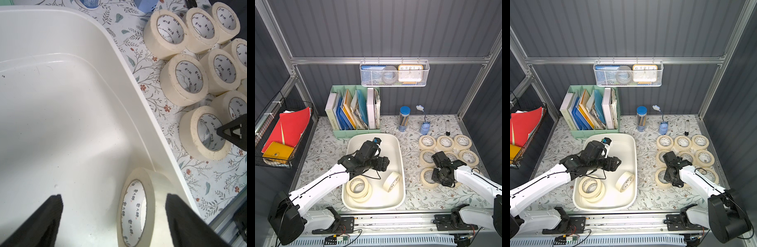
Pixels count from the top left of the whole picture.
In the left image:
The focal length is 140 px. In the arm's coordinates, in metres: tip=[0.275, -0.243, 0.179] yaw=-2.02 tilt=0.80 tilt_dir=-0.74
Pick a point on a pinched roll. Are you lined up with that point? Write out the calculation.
Pinched roll: pixel (189, 130)
Going straight down, the gripper lands at: (86, 181)
Offset right in the image ≈ 0.216 m
Offset up in the image ≈ 0.093 m
Image right, in the arm's axes = (cos(yaw), sin(yaw)) = (cos(-2.02), sin(-2.02)) = (-0.434, -0.901)
Image up, in the arm's axes = (-sin(yaw), cos(yaw)) = (0.901, -0.434)
Move = offset right × image right + offset up × image up = 0.216 × (-0.434, -0.901) + 0.093 × (0.901, -0.434) = (-0.010, -0.235) m
New position = tip + move = (0.275, -0.243) + (-0.010, -0.235) = (0.265, -0.478) m
Distance to move = √((-0.010)² + (-0.235)²) = 0.235 m
Lined up (within 0.02 m)? 0.235 ≥ 0.02, so no
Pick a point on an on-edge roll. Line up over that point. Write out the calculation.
On-edge roll: pixel (154, 192)
Going straight down, the gripper lands at: (86, 181)
Offset right in the image ≈ 0.067 m
Offset up in the image ≈ -0.005 m
Image right, in the arm's axes = (cos(yaw), sin(yaw)) = (cos(-2.02), sin(-2.02)) = (-0.434, -0.901)
Image up, in the arm's axes = (-sin(yaw), cos(yaw)) = (0.901, -0.434)
Move = offset right × image right + offset up × image up = 0.067 × (-0.434, -0.901) + (-0.005) × (0.901, -0.434) = (-0.034, -0.058) m
New position = tip + move = (0.275, -0.243) + (-0.034, -0.058) = (0.241, -0.301) m
Distance to move = √((-0.034)² + (-0.058)²) = 0.067 m
Already lined up (within 0.02 m)? 0.067 ≥ 0.02, so no
